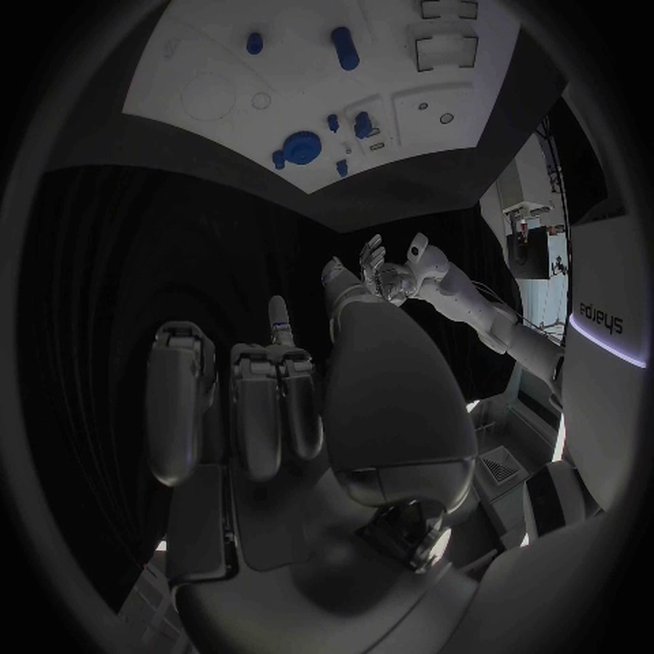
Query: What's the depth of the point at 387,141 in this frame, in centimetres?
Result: 23.7 centimetres
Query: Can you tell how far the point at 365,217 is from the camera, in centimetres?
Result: 65.8 centimetres
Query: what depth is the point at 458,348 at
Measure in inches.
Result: 40.0 inches
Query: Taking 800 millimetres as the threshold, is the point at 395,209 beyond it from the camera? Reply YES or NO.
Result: NO
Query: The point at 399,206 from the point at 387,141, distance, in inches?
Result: 14.6 inches
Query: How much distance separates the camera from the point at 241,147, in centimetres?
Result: 21.2 centimetres
